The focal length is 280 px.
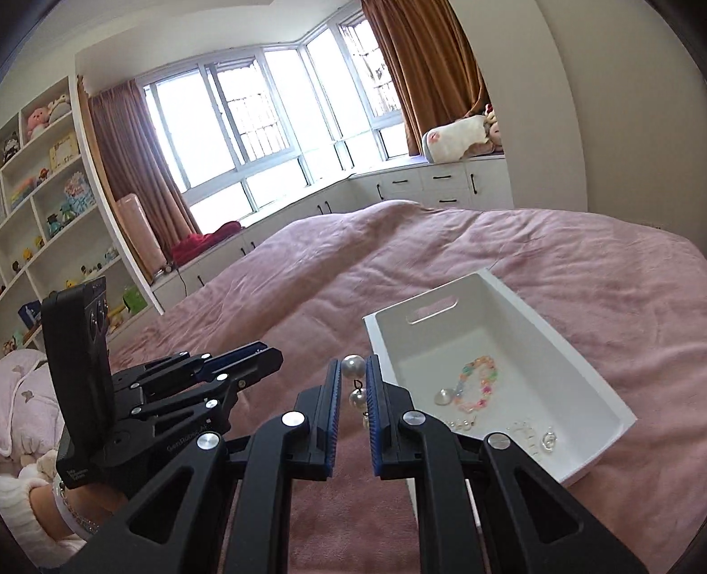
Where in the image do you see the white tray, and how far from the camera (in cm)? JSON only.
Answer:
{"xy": [574, 356], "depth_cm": 18.3}

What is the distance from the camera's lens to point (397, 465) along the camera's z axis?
0.067m

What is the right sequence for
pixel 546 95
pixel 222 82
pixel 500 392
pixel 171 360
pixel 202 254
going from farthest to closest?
1. pixel 222 82
2. pixel 202 254
3. pixel 546 95
4. pixel 500 392
5. pixel 171 360

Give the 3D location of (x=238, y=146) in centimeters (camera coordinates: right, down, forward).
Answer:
(-105.8, -130.0, 214.8)

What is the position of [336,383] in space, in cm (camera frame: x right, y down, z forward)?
(-0.7, 3.8, 10.3)

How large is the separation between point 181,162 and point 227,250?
105.6 centimetres

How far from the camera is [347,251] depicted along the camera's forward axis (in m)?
0.739

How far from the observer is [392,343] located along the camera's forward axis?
1.281 feet

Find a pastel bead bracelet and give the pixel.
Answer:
(478, 386)

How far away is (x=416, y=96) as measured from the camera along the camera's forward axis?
1746 millimetres

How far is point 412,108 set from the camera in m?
1.861

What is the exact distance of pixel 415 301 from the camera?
1.205 ft

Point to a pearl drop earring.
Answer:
(357,378)

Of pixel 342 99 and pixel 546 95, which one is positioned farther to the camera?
pixel 342 99

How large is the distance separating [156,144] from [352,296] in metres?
2.153

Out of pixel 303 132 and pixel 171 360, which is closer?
pixel 171 360

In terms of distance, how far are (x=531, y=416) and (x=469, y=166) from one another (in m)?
1.579

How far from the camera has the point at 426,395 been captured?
1.106 feet

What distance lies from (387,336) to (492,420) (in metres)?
0.186

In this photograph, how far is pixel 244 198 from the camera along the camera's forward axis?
2.325 m
